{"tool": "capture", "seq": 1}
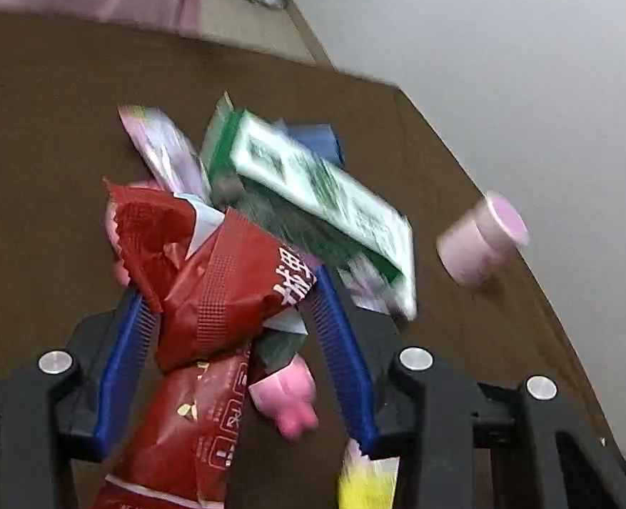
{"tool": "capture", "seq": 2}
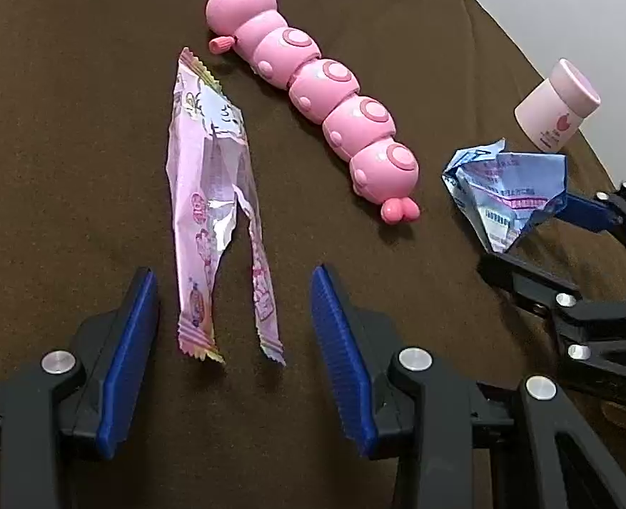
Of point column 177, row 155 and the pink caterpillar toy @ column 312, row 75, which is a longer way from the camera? The pink caterpillar toy @ column 312, row 75.
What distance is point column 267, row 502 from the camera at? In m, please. About 0.116 m.
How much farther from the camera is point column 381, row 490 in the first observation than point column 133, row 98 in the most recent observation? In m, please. 0.040 m.
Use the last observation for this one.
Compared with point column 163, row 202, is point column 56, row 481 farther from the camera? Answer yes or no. No.
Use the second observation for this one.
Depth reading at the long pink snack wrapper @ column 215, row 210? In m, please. About 0.138 m.
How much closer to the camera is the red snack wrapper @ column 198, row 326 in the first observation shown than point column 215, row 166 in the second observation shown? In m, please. 0.035 m.
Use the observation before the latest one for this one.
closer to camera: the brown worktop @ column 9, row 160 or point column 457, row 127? The brown worktop @ column 9, row 160.
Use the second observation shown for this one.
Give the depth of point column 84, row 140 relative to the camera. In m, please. About 0.138 m.
